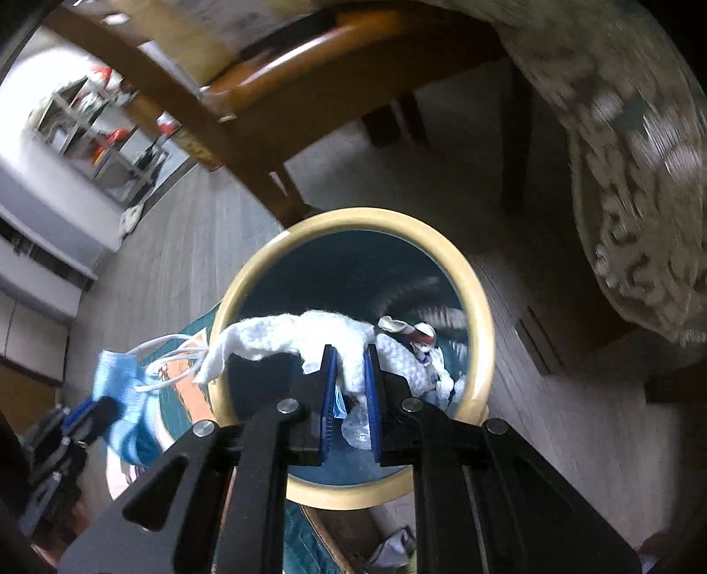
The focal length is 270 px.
lens-to-surface at (487,126) distance (mm): 567
depth at the surface at (312,345) (mm): 151
measured depth of the surface at (252,297) (mm): 275
